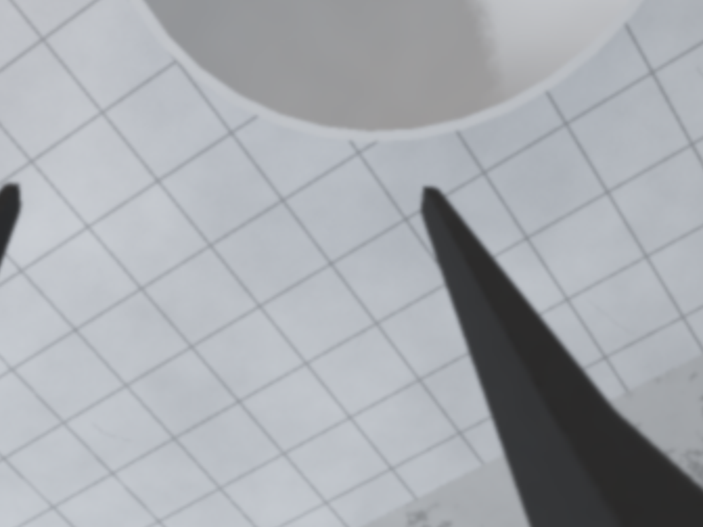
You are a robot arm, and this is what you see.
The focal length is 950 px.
The surface at column 306, row 358 and the surface at column 691, row 214 sit about 5.5 in from each other.
The distance between the lens and the surface at column 691, row 214 is 13.3 in.
The surface at column 78, row 442 lies at a distance from the surface at column 237, row 379 of about 2.7 in.
The camera is separated from the surface at column 306, row 358 by 13.8 in.
The picture puts the surface at column 237, row 379 at a depth of 13.9 in.
In camera coordinates, the surface at column 78, row 442 has a depth of 14.1 in.
